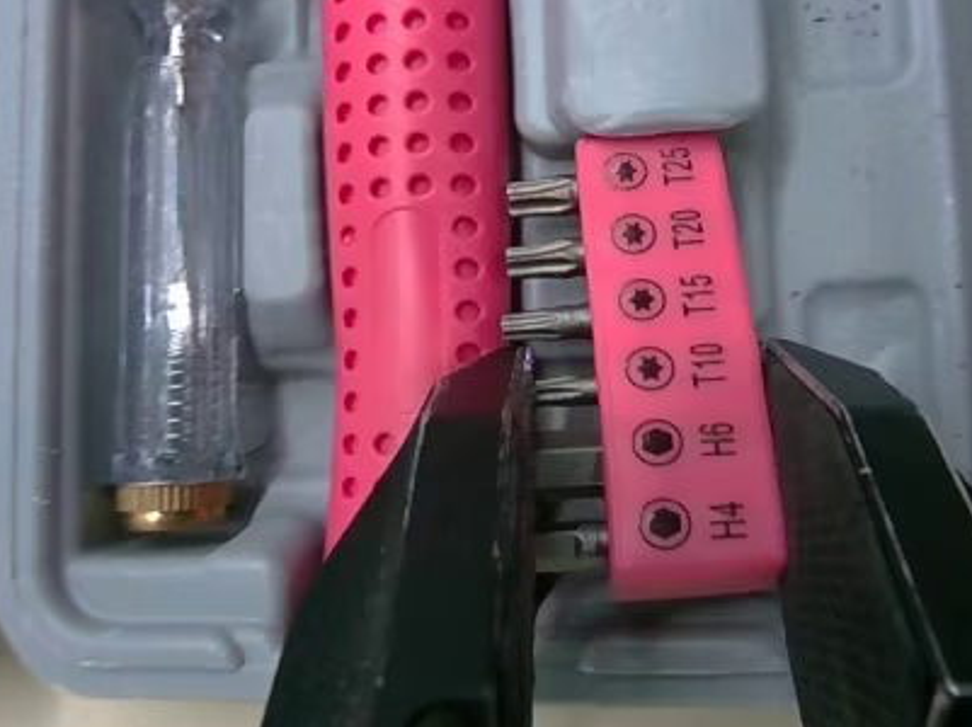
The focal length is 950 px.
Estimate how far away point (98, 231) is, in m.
0.114
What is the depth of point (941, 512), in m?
0.068
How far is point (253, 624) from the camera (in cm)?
10.4
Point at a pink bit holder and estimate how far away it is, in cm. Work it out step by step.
Pixel: (682, 357)
Edge pixels: (662, 133), (701, 597)
Apparent size = sqrt((701 - 662)**2 + (597 - 133)**2) = 466 px
Physical size ~ 4.8 cm
Distance = focal length * physical size / apparent size = 950 * 4.8 / 466 = 9.8 cm
